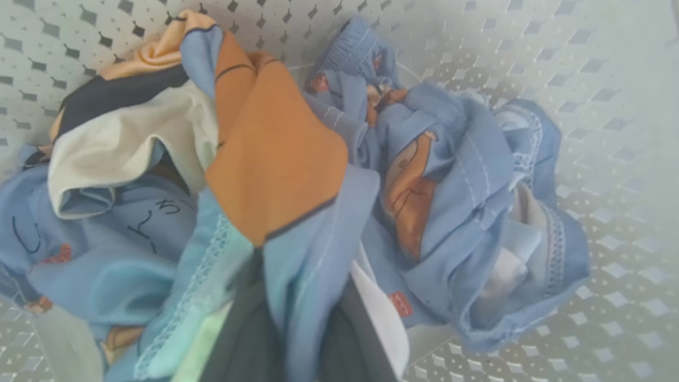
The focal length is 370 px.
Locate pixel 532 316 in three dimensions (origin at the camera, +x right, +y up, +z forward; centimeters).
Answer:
(7.1, -4.7, 14.1)

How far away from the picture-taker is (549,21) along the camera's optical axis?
15.7 cm

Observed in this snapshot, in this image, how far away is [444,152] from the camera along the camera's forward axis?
13.8 centimetres

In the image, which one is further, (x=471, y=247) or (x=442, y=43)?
(x=442, y=43)

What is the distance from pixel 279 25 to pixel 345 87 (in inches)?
1.54

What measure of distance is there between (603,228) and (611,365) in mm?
60

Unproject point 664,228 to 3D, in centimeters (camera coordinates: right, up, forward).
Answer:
(13.0, -1.5, 15.3)

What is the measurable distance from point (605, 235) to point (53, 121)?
0.822 feet

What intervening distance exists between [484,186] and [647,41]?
8.1 cm

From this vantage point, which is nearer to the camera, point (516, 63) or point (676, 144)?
point (676, 144)

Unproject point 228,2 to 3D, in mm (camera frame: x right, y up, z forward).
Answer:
(-40, 68, 128)

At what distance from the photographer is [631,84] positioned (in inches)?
5.85

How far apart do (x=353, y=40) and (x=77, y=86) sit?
12.0 centimetres

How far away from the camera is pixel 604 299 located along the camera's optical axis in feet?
0.58

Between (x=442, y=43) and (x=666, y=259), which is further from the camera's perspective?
(x=442, y=43)

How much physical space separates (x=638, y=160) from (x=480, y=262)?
0.284ft

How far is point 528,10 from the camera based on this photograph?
0.16m

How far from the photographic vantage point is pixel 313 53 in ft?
0.61

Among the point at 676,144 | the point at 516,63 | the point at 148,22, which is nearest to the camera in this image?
the point at 148,22

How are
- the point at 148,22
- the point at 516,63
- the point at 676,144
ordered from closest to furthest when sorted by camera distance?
the point at 148,22 → the point at 676,144 → the point at 516,63

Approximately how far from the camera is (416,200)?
143 mm

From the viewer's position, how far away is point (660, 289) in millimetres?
157

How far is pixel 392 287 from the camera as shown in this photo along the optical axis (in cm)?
15.5
